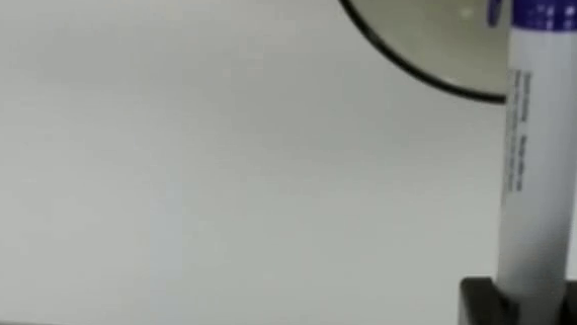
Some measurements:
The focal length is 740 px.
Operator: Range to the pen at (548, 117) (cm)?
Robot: 13.7 centimetres.
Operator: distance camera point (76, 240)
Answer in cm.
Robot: 47.2 centimetres.
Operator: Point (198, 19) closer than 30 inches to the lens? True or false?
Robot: True.
